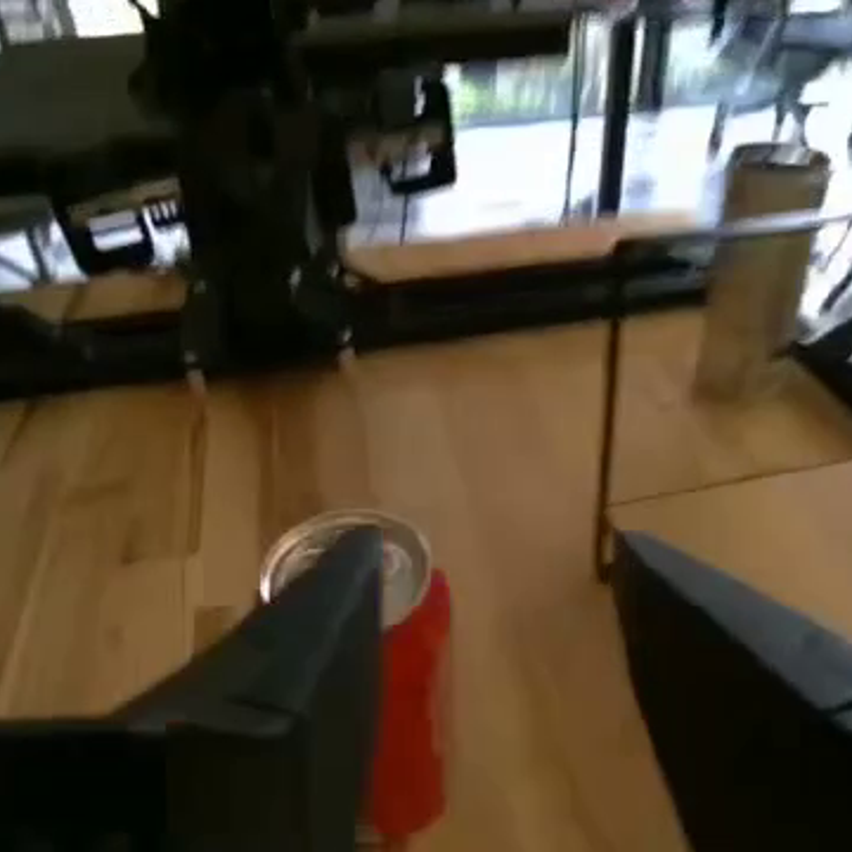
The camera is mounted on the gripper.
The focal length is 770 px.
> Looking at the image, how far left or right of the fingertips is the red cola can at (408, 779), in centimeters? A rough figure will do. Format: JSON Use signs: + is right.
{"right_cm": -2}
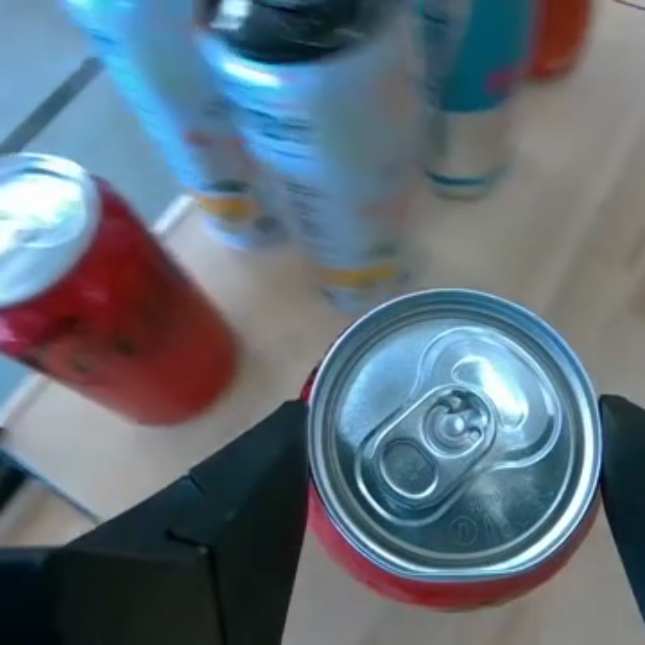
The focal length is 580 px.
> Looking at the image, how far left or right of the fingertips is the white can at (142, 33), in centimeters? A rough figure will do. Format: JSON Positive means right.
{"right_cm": -9}
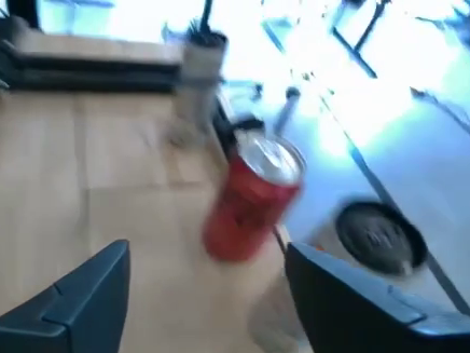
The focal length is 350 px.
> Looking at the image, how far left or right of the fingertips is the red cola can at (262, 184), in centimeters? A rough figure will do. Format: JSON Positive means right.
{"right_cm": 5}
